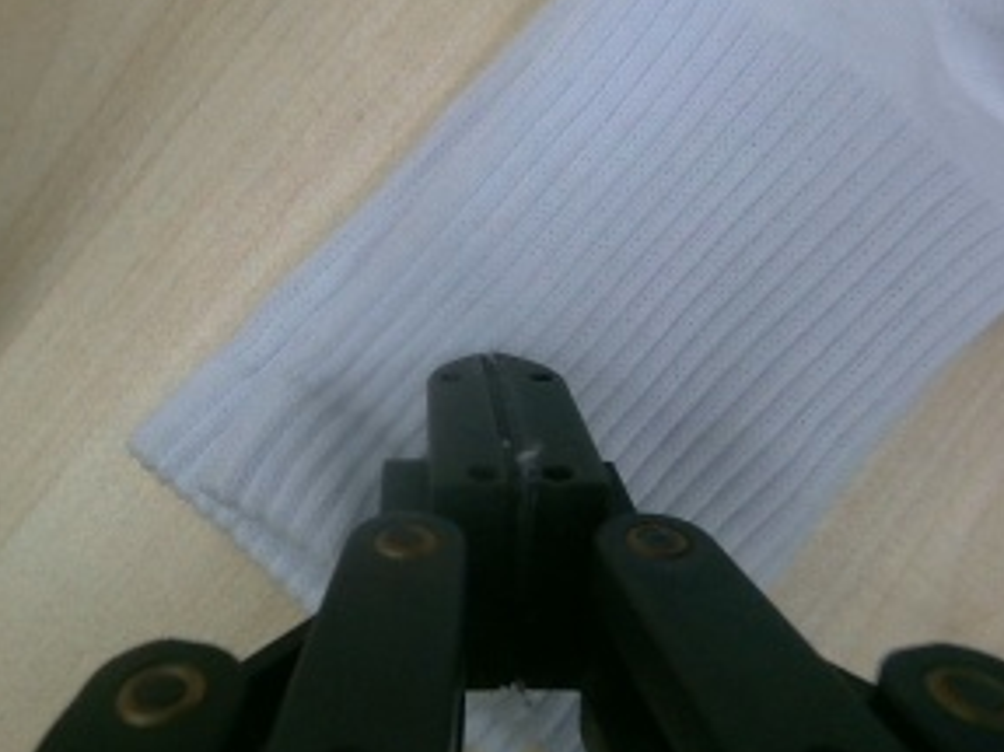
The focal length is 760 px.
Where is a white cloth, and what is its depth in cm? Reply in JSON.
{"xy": [788, 152], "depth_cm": 10.5}
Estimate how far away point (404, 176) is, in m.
0.116
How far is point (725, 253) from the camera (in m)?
0.105
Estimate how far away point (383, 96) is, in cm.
11.6
